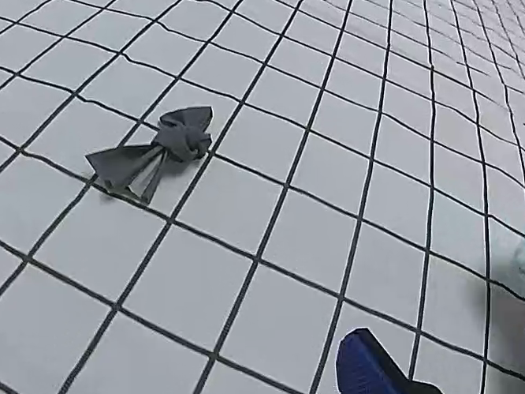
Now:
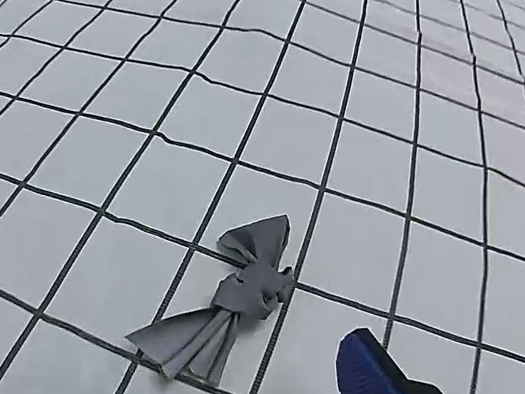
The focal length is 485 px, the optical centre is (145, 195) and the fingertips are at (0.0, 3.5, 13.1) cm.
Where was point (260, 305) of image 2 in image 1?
[184, 148]
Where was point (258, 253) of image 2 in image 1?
[186, 123]
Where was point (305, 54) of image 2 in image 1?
[244, 21]
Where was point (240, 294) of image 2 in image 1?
[170, 138]
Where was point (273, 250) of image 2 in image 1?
[198, 126]
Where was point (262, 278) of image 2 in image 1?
[188, 132]
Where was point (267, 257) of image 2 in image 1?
[193, 127]
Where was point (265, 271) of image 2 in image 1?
[191, 130]
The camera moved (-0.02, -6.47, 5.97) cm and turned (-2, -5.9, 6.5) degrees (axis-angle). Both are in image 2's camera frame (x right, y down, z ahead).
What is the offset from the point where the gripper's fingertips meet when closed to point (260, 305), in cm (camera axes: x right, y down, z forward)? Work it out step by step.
Match in image 1: (184, 148)
Lens distortion: small
With the camera's turn undone = (184, 148) rotated by (2, 5.9, -6.5) degrees = (228, 123)
Disparity in y = 123 - 305 = -182 px
Pixels from centre = 123 - 195 = -72 px
Depth = (focal length * move down - pixels from centre * move ahead) / disparity = (485 * (-6.47) - (-72) * 5.97) / (-182) = (-3137.95 - (-429.84)) / (-182) = -2708.11 / (-182) = 14.9 cm
Right of the camera: about 3.7 cm
Down from the camera: about 3.5 cm
From the fingertips = (right, down, depth) - fingertips = (3.7, 3.5, 14.9) - (0.0, 3.5, 13.1) = (3.7, 0.0, 1.8) cm
Between the fingers? no
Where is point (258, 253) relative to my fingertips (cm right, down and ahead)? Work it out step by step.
Match in image 1: (186, 123)
Lens distortion: small
With the camera's turn undone = (186, 123) rotated by (2, 5.9, -6.5) degrees = (228, 97)
Disparity in y = 97 - 253 = -156 px
Pixels from centre = 97 - 195 = -98 px
Depth = (focal length * move down - pixels from centre * move ahead) / disparity = (485 * (-6.47) - (-98) * 5.97) / (-156) = (-3137.95 - (-585.06)) / (-156) = -2552.89 / (-156) = 16.4 cm
Right of the camera = (x - centre x) * depth / focal length = (258 - 145) * 16.4 / 485 = 3.8 cm
Down from the camera = (y - centre y) * depth / focal length = (253 - 195) * 16.4 / 485 = 2.0 cm
From the fingertips = (right, down, depth) - fingertips = (3.8, 2.0, 16.4) - (0.0, 3.5, 13.1) = (3.8, -1.5, 3.3) cm
Between the fingers? no
